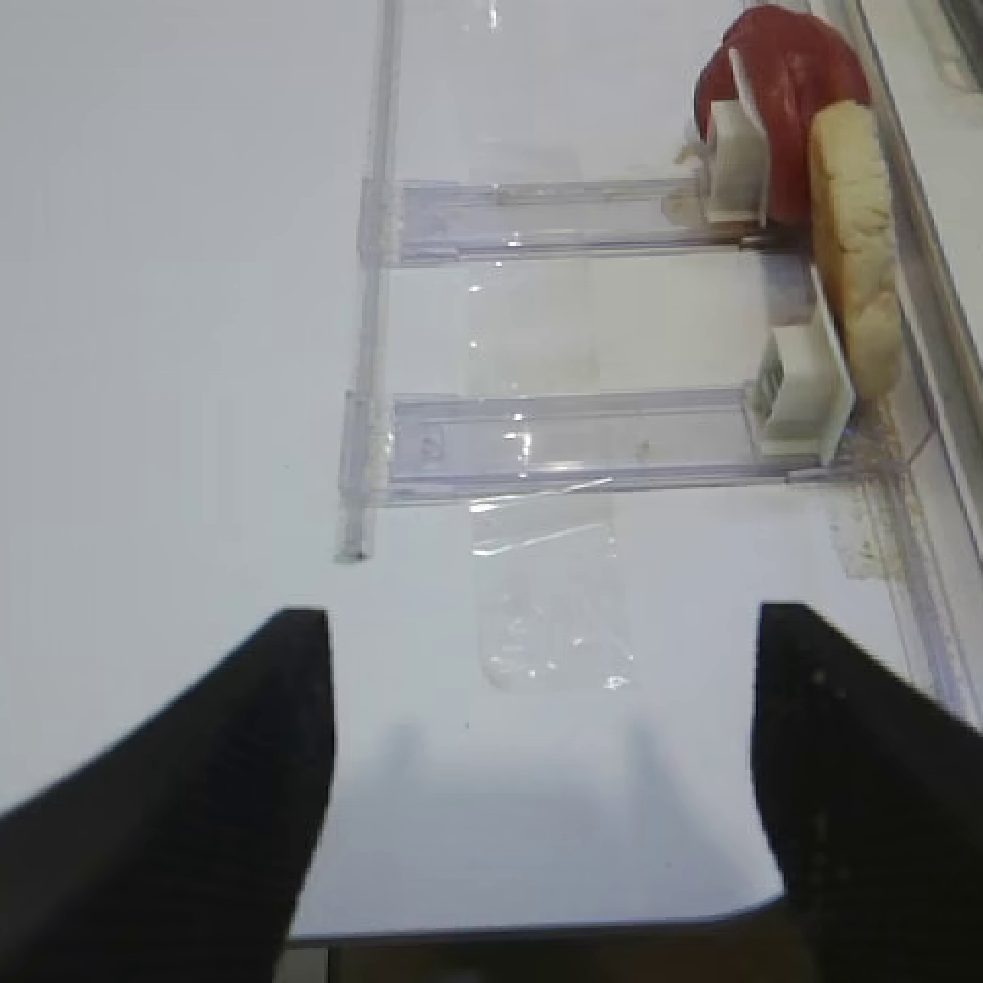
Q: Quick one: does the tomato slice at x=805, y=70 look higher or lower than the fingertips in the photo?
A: higher
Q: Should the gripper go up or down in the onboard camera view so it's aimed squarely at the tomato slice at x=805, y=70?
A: up
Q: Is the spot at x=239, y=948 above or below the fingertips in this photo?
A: below
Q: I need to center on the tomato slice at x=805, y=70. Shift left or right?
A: right
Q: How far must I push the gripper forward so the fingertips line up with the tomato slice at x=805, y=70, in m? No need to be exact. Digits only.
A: 0.25
